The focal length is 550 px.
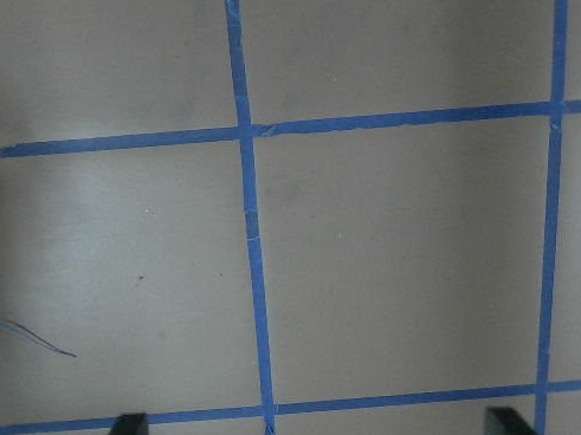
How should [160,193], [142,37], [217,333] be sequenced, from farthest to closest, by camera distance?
[217,333] > [160,193] > [142,37]

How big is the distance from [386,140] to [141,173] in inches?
7.50

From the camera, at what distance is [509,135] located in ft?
1.41

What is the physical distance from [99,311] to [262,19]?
0.26 metres

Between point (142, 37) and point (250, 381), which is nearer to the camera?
point (142, 37)

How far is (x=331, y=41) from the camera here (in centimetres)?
40.8

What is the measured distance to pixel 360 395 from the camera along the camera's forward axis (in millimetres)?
478

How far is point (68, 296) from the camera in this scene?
0.44 m

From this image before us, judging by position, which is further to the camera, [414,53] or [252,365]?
[252,365]

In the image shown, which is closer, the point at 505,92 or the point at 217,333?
the point at 505,92

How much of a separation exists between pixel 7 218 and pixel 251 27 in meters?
0.24

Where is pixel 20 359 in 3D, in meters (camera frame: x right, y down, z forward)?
(-0.227, 0.120, 0.453)

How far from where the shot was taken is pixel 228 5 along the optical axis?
398 millimetres

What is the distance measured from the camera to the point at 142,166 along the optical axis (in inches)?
16.60

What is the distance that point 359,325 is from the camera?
18.21 inches

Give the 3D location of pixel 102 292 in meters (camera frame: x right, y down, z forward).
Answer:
(-0.153, 0.061, 0.443)

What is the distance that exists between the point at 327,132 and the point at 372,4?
97 mm

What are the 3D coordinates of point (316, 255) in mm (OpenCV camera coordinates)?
(21, 31, 446)

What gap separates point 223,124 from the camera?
1.369 feet

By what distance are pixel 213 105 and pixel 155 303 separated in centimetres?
16.7

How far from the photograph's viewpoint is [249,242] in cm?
44.0

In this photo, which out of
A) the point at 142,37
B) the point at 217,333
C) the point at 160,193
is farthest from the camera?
the point at 217,333

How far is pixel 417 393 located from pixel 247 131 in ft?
0.88
